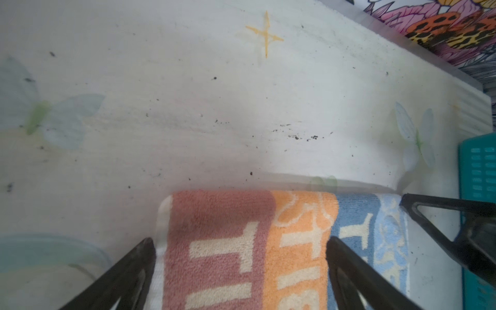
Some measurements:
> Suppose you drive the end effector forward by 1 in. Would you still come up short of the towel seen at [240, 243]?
Nope.
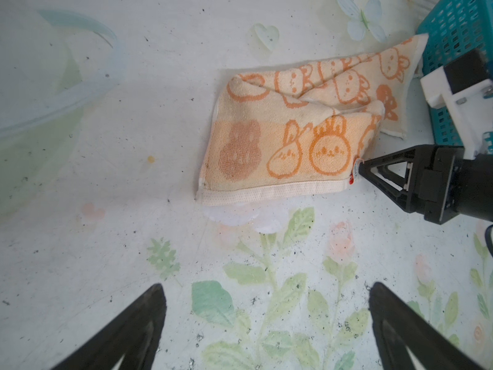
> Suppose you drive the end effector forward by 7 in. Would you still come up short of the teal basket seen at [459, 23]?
Yep.
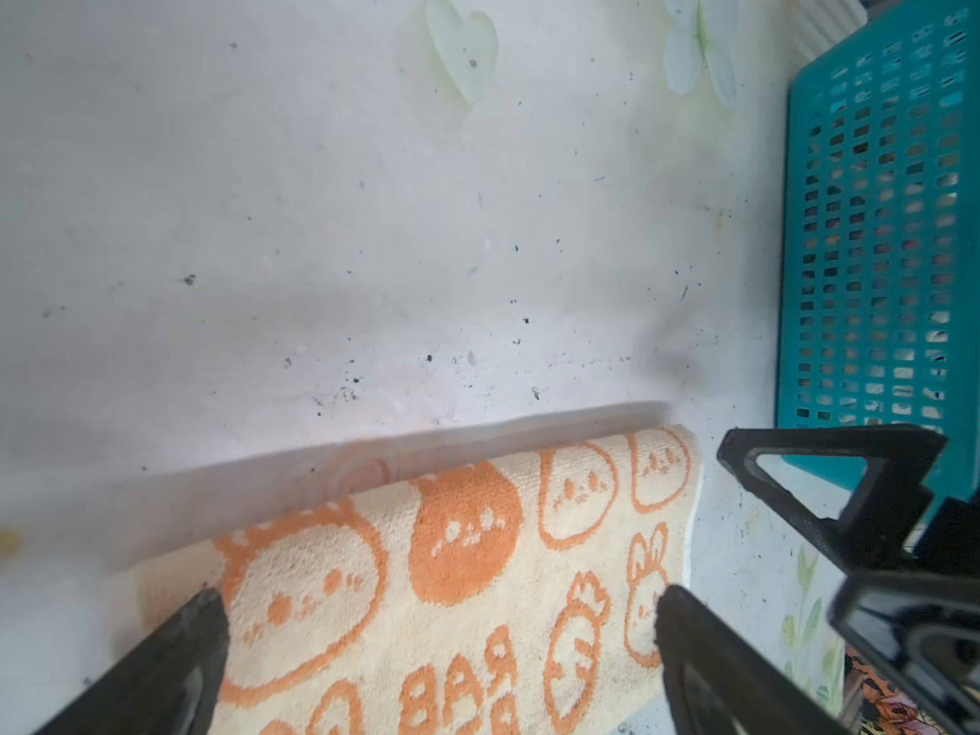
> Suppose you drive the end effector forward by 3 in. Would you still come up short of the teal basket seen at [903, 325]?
Yep.
